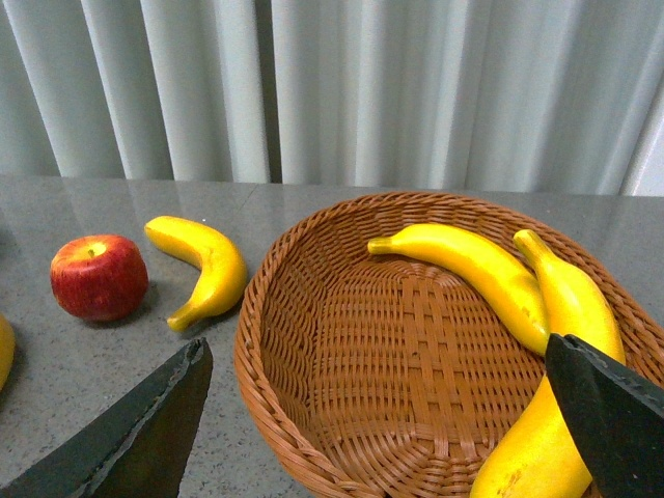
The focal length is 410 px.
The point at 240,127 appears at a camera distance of 61 centimetres.
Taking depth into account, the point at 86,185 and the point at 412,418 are 60 centimetres apart.
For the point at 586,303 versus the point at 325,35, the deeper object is the point at 325,35.
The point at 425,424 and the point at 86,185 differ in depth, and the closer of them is the point at 425,424.
